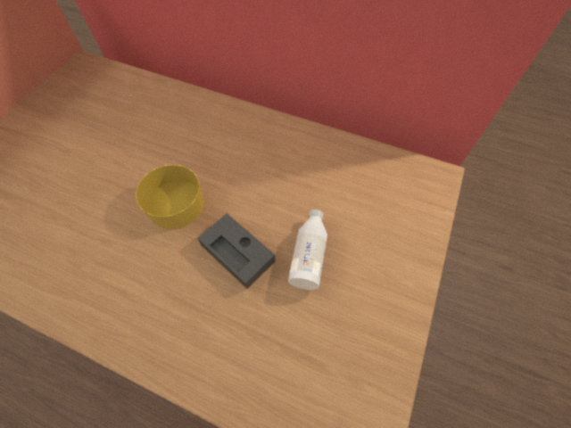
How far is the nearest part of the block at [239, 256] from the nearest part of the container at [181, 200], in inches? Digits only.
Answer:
2.3
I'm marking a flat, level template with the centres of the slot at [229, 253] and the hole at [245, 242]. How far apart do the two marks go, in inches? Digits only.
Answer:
1.5
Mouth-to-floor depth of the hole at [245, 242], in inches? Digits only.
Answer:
0.5
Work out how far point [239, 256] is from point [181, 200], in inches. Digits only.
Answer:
8.3
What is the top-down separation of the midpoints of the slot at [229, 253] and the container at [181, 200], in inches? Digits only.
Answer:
7.8
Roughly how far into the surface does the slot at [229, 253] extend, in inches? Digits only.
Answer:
0.5
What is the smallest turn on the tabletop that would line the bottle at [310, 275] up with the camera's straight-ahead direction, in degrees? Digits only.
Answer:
12
